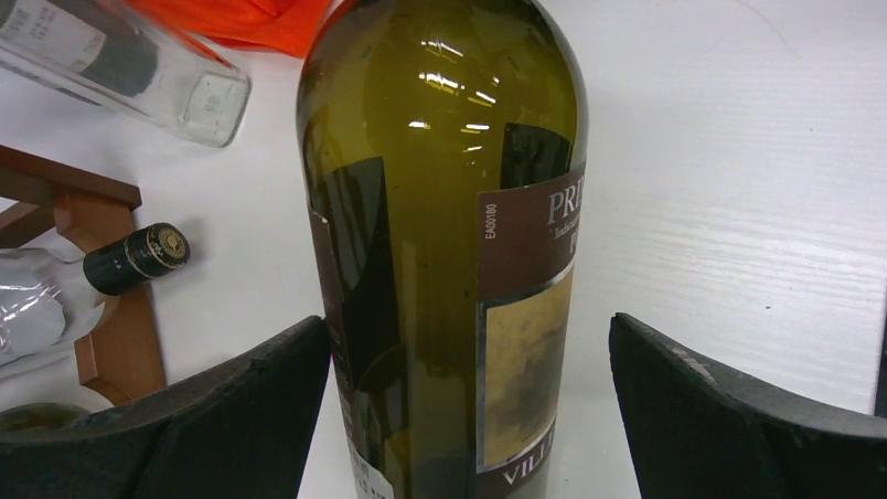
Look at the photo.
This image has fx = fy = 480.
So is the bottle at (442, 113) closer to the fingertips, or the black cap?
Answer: The nearer one: the bottle.
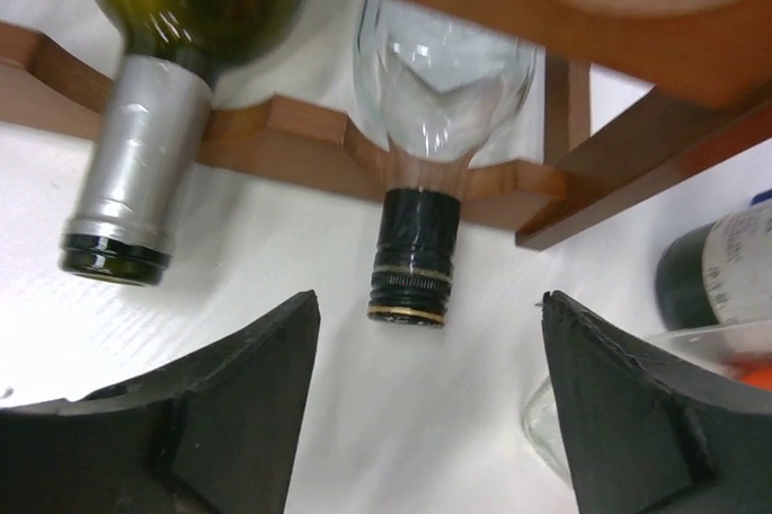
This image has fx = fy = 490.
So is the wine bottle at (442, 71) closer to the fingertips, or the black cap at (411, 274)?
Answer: The nearer one: the black cap.
